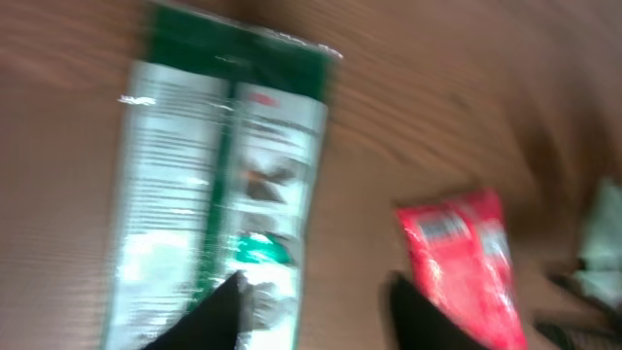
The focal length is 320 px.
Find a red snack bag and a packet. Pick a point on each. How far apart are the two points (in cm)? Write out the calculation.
Red snack bag: pixel (454, 229), depth ≈ 28.0 cm
Packet: pixel (225, 98), depth ≈ 23.0 cm
Difference across the image ≈ 21.6 cm
Depth difference = 28.0 - 23.0 = 5.0 cm
Total distance = √(difference across the image² + depth difference²) = √(21.6² + 5.0²) = 22.2 cm
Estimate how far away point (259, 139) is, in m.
0.235
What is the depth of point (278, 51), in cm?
24.8
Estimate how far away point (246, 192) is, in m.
0.231
